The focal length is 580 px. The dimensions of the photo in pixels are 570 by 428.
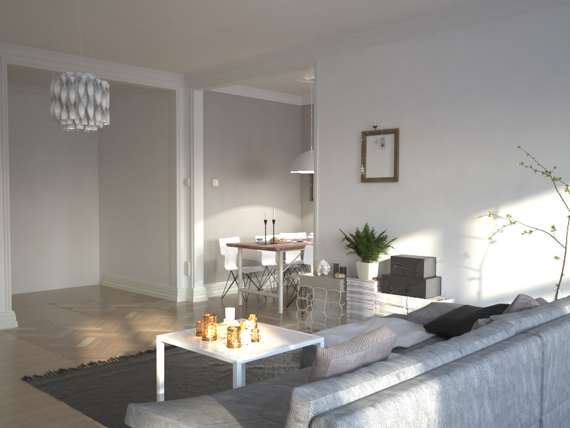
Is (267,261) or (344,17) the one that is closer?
(344,17)

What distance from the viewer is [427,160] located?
489 centimetres

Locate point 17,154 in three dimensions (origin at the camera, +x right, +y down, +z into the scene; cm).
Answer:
(-356, -79, 768)

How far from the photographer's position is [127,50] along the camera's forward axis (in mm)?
5880

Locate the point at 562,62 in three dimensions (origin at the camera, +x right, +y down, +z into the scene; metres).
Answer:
(1.96, -1.07, 4.14)

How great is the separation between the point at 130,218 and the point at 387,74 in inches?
169

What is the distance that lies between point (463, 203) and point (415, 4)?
62.6 inches

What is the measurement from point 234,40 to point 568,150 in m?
3.06

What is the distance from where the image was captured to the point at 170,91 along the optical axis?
719 centimetres

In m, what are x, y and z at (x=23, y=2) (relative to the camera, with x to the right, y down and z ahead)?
(-1.99, -1.61, 4.40)

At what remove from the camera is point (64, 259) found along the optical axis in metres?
8.17

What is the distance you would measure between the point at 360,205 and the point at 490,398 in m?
3.21

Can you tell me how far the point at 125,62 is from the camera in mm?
6404

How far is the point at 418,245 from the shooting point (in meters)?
4.97

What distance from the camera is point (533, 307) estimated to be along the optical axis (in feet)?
10.2

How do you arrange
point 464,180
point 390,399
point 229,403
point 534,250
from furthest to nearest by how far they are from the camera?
point 464,180 > point 534,250 > point 229,403 > point 390,399

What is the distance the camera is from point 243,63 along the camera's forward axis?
6.33m

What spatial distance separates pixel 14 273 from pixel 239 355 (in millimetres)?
5785

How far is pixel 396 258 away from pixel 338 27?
6.77ft

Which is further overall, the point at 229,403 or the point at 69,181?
the point at 69,181

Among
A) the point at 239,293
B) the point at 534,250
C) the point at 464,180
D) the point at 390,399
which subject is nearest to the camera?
the point at 390,399

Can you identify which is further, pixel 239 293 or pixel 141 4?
pixel 239 293

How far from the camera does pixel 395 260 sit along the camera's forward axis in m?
4.89
